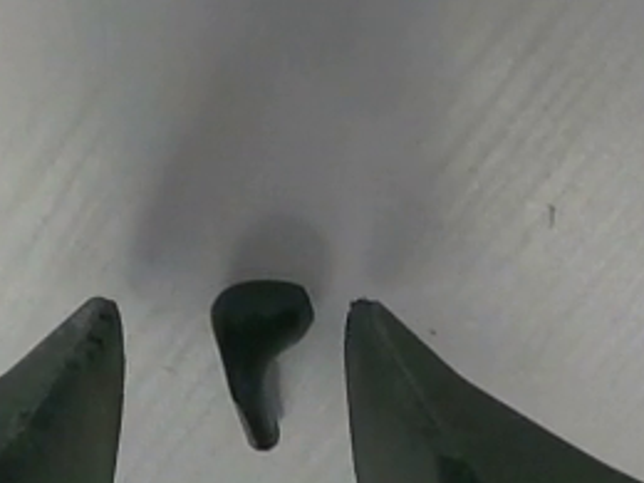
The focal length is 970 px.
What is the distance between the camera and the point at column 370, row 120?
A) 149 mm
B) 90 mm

A

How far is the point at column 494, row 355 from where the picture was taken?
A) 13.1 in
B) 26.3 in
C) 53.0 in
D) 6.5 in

D

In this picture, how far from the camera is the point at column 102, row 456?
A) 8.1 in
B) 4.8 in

B

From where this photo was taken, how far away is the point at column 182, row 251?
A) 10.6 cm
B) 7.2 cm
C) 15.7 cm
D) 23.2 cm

C

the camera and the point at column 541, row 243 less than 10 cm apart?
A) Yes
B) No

B

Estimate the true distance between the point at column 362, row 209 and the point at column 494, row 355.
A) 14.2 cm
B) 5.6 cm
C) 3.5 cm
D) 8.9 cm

C

